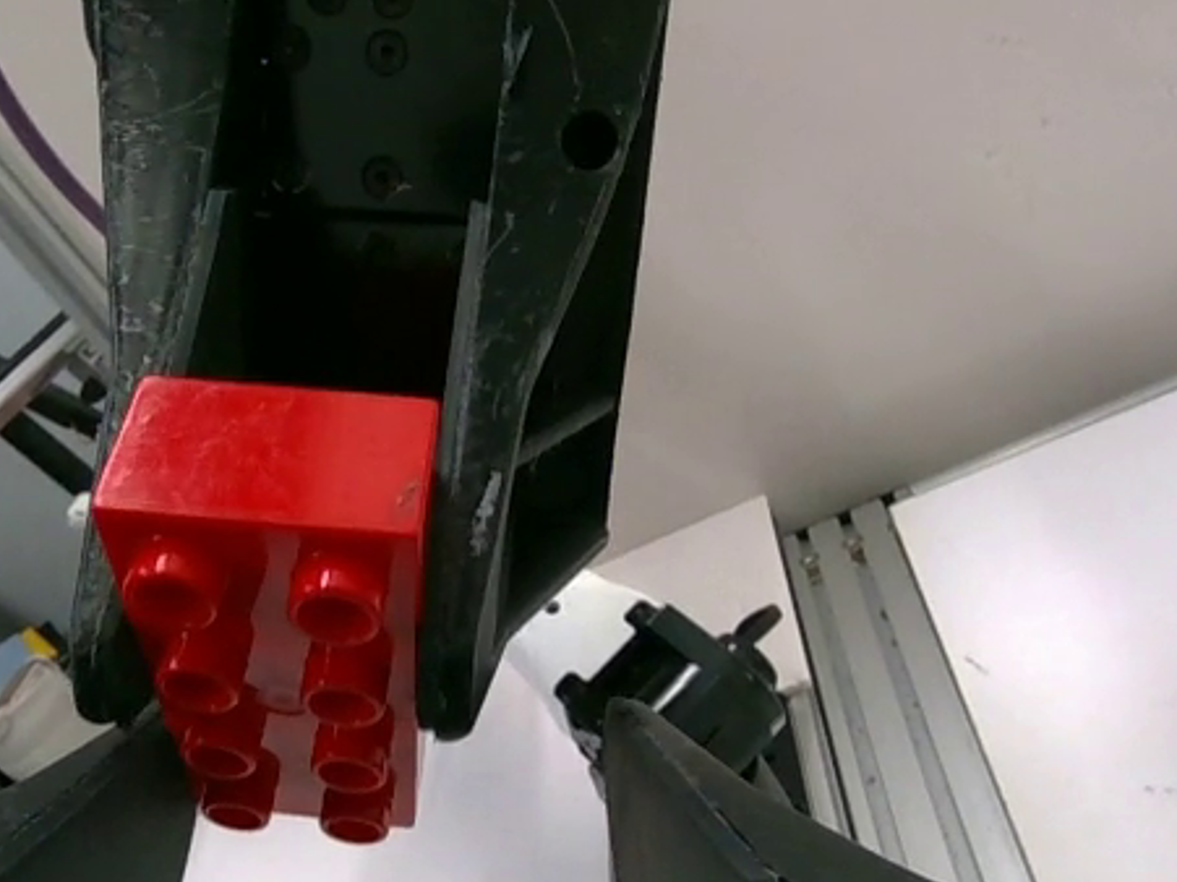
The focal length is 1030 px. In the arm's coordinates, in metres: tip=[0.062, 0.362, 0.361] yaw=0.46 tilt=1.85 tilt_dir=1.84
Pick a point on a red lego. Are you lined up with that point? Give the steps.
Red lego: pixel (262, 510)
Spot straight below the gripper: (397, 724)
Error right in the picture: about 0.019 m, after correcting for the viewing angle (in raw pixels, the point is left of the landing spot)
Error up in the picture: about -0.034 m, after correcting for the viewing angle (in raw pixels, the point is above the landing spot)
Picture right, in the arm's axes = (cos(yaw), sin(yaw)) = (cos(0.46), sin(0.46)) = (0.896, 0.444)
Picture up, in the arm's axes = (-sin(yaw), cos(yaw)) = (-0.444, 0.896)
Move = error right * picture right + error up * picture up = 0.019 * (0.896, 0.444) + (-0.034) * (-0.444, 0.896) = (0.032, -0.022) m
Target = tip + move = (0.062, 0.362) + (0.032, -0.022) = (0.094, 0.340) m
Length of the move = sqrt(0.032^2 + (-0.022)^2) = 0.039 m
Lined up (within 0.02 m)? 0.039 >= 0.02, so no
